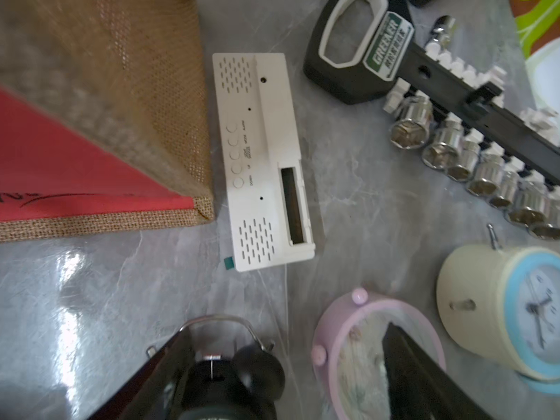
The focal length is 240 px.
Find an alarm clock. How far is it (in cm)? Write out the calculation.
Location: (511, 295)
Opposite edges: (489, 359), (552, 251)
Size in pixels = sqrt((552 - 489)**2 + (359 - 251)**2) = 125 px
Actual size ~ 8.3 cm
Distance from the camera = focal length * actual size / size in pixels = 240 * 8.3 / 125 = 15.9 cm
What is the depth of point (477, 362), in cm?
20.0
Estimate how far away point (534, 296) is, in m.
0.167
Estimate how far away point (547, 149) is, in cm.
23.1
